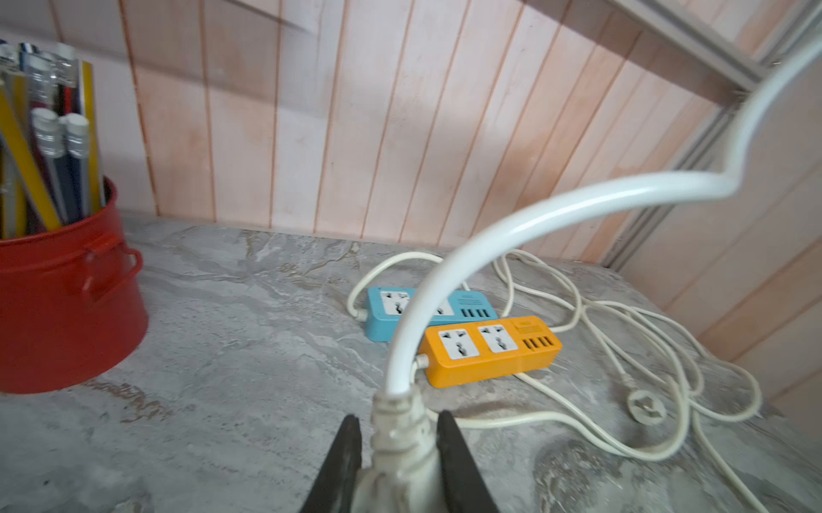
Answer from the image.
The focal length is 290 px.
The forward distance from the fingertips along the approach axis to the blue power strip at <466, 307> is 8.7 inches.
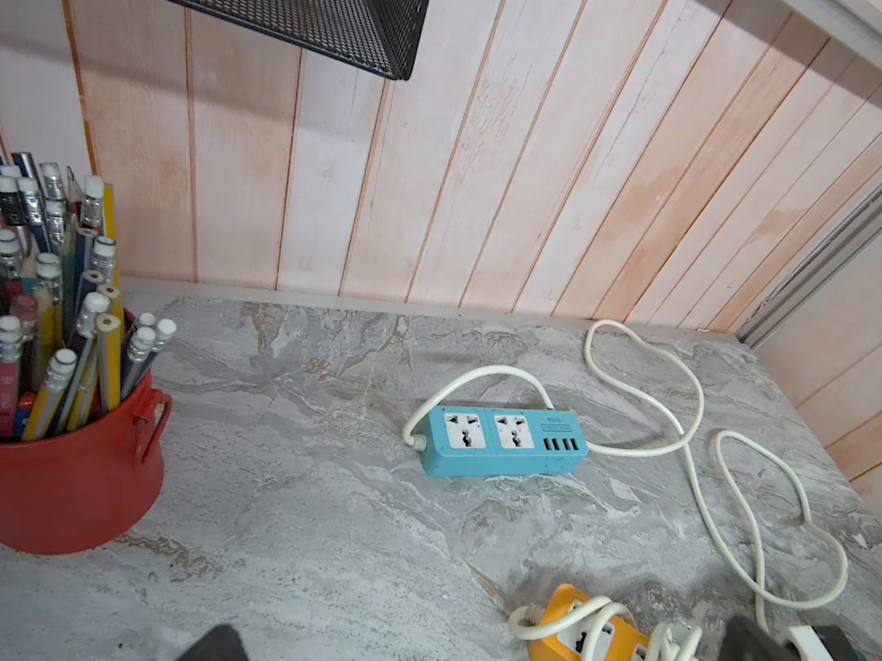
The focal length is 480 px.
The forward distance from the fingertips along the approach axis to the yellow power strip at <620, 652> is 5.8 inches.
